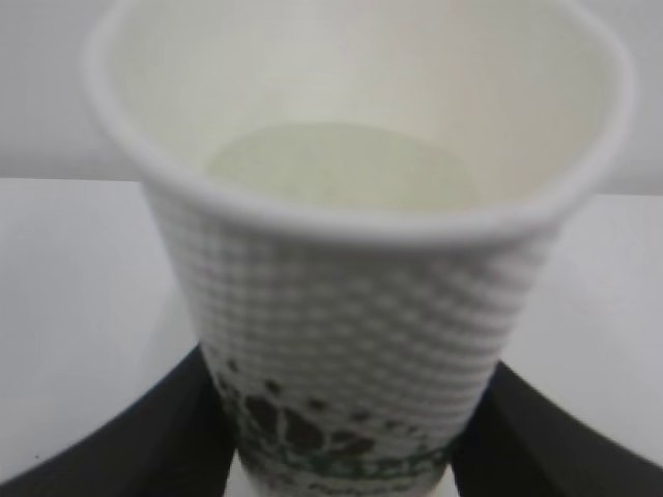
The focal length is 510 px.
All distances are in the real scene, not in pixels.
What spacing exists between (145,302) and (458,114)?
131 millimetres

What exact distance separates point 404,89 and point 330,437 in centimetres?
8.1

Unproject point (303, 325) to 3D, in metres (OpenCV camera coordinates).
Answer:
(-0.004, 0.012, 0.064)

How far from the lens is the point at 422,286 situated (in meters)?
0.060

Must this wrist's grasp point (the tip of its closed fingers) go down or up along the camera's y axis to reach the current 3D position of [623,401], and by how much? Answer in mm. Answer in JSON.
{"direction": "down", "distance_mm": 22}

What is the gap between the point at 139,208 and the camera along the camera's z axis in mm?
237

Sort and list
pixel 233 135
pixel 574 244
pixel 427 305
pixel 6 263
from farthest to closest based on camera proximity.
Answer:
pixel 574 244 > pixel 6 263 > pixel 233 135 > pixel 427 305

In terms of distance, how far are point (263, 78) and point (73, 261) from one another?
0.433 ft

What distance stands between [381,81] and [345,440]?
8.2 centimetres

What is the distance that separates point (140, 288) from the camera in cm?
19.3

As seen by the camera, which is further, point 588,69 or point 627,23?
point 627,23

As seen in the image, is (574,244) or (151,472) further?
(574,244)

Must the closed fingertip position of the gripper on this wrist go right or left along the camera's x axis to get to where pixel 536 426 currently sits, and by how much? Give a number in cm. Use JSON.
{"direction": "right", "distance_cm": 2.9}

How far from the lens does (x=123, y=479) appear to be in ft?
0.210

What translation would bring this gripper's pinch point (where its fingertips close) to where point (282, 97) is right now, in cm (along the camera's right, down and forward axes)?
(-1.4, -6.4, 0.1)

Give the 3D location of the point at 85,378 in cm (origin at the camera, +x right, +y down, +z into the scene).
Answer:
(-7.6, 4.5, 15.9)

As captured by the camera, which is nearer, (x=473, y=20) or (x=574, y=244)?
(x=473, y=20)

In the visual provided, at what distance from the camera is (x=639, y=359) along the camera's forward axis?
0.176 meters

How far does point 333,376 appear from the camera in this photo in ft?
0.228

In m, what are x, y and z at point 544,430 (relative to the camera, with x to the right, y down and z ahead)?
(0.032, 0.029, 0.076)

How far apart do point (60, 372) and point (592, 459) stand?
0.151m

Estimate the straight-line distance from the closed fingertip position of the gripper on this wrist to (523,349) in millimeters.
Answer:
86

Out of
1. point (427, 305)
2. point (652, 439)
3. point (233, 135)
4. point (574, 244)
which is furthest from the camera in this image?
point (574, 244)

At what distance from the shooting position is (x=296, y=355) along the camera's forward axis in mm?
68

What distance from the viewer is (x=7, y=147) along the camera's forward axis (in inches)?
10.46

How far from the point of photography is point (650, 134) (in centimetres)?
27.3

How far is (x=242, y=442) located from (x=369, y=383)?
0.037 metres
